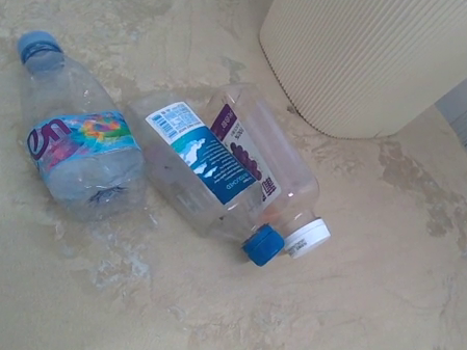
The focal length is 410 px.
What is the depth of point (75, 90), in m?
0.299
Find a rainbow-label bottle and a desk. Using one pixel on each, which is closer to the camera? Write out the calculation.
Rainbow-label bottle: pixel (79, 150), depth ≈ 26.8 cm
Desk: pixel (381, 290), depth ≈ 41.1 cm
Compare the depths: 26.8 < 41.1
Closer: rainbow-label bottle
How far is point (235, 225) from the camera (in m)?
0.315
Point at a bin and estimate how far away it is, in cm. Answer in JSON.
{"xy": [370, 61], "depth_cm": 39.7}
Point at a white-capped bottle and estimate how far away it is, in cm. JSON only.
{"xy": [271, 181], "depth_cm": 33.1}
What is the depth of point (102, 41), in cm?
39.4
